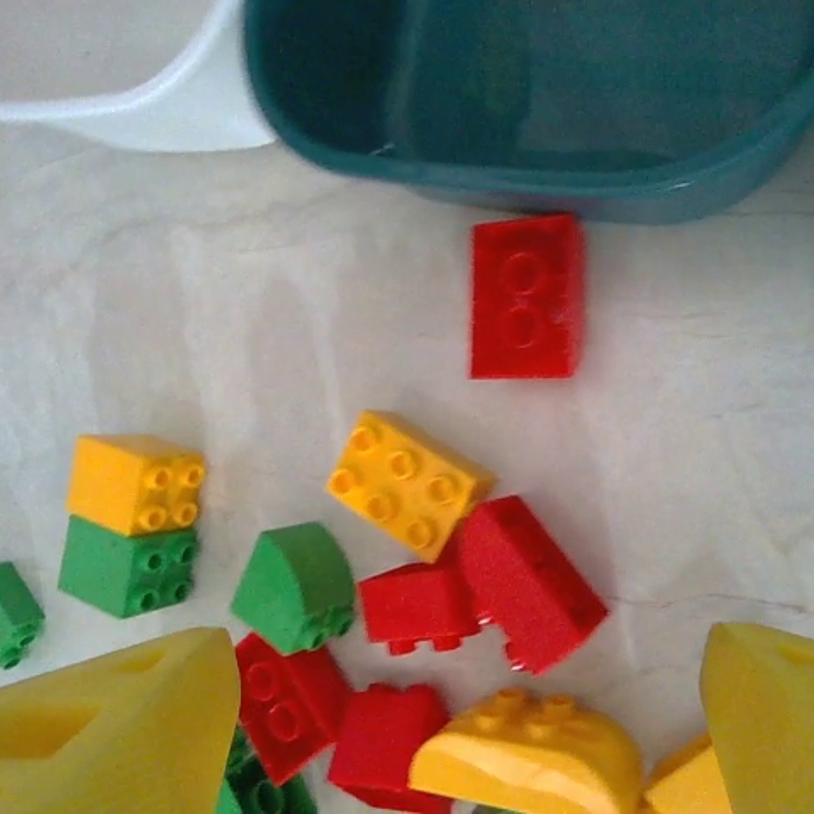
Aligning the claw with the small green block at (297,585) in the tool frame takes 54 millimeters left and 76 millimeters down.
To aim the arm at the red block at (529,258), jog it 20 millimeters right and 25 millimeters up.
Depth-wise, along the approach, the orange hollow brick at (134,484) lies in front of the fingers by 144 millimeters.
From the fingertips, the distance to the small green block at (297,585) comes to 139 millimeters.
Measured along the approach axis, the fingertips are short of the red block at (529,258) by 131 millimeters.
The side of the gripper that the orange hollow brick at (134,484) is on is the left.
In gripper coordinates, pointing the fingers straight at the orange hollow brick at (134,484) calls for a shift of 124 millimeters left and 64 millimeters down.
